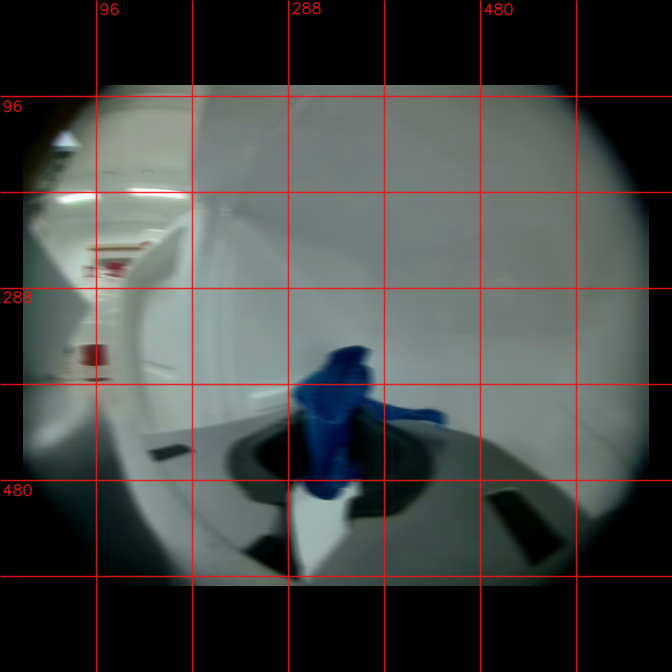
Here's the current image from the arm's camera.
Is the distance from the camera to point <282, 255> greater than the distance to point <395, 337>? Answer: No.
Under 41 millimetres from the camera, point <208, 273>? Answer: No.
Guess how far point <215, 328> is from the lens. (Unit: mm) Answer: 83 millimetres.
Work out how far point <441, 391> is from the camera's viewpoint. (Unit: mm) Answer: 125 millimetres.
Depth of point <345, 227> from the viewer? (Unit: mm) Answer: 134 millimetres.
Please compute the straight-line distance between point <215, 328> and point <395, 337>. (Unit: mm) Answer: 164 millimetres.
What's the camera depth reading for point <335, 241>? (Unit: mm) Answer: 139 millimetres.
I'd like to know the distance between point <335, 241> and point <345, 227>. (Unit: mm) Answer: 18 millimetres.
